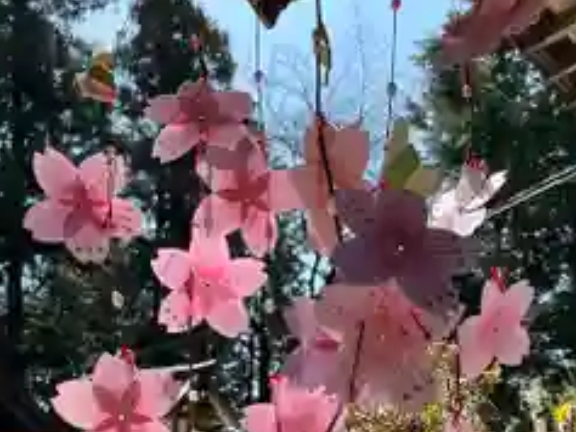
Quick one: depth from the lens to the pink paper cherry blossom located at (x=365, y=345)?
1.21 m.
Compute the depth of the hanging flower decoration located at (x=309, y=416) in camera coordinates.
Looks like 1.28 m.
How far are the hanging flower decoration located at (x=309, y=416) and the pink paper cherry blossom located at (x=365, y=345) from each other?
It comes to 0.10 m.
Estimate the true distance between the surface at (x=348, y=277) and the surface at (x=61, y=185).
About 0.31 m apart.
